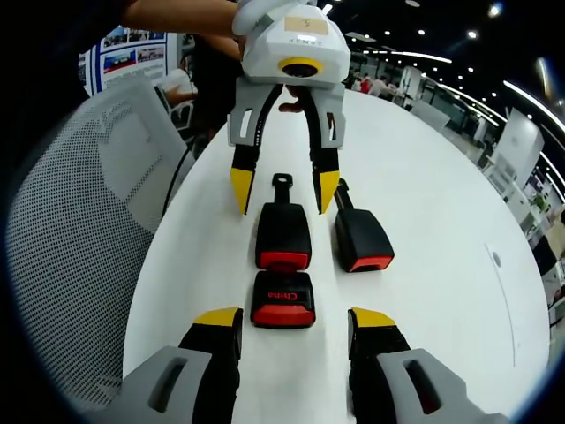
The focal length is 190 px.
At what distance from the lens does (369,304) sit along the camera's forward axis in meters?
0.159

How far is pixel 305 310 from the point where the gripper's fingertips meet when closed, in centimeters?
1.3

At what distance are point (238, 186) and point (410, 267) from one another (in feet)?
0.713

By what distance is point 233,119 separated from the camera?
144mm

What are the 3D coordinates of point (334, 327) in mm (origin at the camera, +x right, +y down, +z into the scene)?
(41, 97, 143)

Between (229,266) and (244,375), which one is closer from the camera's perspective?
(244,375)

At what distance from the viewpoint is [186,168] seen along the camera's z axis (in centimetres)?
27.7

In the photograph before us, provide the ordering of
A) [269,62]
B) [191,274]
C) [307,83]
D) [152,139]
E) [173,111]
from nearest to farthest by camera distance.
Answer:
[269,62]
[307,83]
[191,274]
[152,139]
[173,111]

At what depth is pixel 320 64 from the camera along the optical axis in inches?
3.62

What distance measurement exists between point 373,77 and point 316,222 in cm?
586.4

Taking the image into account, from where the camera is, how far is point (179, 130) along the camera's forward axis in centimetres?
128.2

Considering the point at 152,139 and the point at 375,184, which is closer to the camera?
the point at 152,139

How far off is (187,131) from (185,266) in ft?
5.094

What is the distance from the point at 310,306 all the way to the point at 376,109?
1035 mm

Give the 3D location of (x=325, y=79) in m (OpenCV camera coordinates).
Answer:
(0.030, -0.110, 0.116)

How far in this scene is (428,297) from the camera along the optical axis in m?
0.162

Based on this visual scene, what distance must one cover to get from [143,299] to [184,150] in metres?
0.249

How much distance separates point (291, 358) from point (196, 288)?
10.7 centimetres

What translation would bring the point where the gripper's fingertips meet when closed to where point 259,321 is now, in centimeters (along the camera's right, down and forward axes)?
(-2.5, 1.6, 0.0)

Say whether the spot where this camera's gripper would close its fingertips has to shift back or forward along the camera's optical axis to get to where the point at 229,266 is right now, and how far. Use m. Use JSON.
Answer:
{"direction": "forward", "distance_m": 0.049}

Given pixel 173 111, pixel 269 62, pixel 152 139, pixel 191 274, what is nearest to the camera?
pixel 269 62

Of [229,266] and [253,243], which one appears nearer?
[229,266]

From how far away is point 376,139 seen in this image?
44.7 centimetres

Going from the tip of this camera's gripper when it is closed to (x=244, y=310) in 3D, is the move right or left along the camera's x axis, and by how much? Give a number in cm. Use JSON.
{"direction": "left", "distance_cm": 4.2}

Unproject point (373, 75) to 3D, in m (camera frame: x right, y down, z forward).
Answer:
(2.451, -4.073, 3.736)

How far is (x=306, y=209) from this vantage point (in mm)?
236

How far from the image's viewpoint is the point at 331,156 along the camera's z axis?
0.566ft
